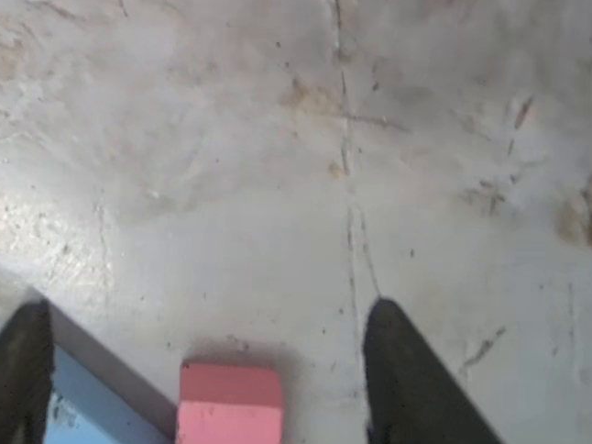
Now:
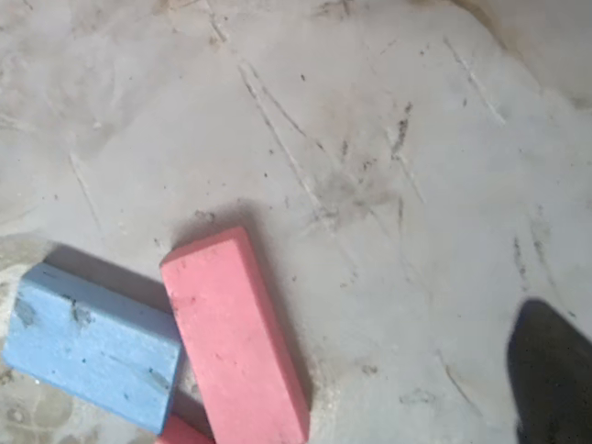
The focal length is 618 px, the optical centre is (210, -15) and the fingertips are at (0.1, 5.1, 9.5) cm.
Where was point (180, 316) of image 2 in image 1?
out of view
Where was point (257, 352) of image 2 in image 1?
out of view
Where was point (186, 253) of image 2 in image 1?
[217, 398]
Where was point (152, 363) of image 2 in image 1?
out of view
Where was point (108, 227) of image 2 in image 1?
[117, 308]
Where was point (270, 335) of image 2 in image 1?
out of view
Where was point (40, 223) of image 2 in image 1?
[33, 268]
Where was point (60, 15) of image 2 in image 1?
[161, 43]
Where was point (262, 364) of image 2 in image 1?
out of view
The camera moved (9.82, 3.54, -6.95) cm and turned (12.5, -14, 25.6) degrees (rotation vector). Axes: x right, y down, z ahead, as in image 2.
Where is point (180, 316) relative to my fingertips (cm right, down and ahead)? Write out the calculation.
Match in image 1: out of view, so can't triangulate
Depth ≈ 19.8 cm
Right of the camera ≈ -1.0 cm
Down from the camera ≈ 9.9 cm
From the fingertips = (right, down, depth) - fingertips = (-1.0, 9.9, 19.8) - (0.1, 5.1, 9.5) = (-1.1, 4.8, 10.3) cm
Would closing now pinch that exact spot? no
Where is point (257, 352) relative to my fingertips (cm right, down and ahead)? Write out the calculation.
Match in image 1: out of view, so can't triangulate
Depth ≈ 19.1 cm
Right of the camera ≈ 1.5 cm
Down from the camera ≈ 10.6 cm
From the fingertips = (right, down, depth) - fingertips = (1.5, 10.6, 19.1) - (0.1, 5.1, 9.5) = (1.4, 5.5, 9.6) cm
Would closing now pinch that exact spot? no
